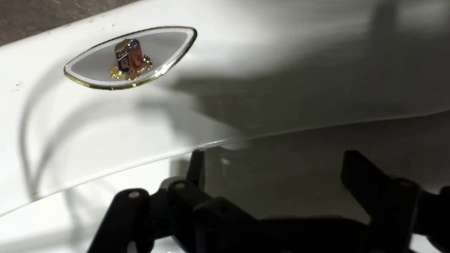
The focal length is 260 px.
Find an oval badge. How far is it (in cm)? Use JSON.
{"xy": [121, 64], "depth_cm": 17.6}
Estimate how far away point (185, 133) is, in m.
0.17
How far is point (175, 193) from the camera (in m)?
0.11
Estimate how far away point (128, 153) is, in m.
0.17
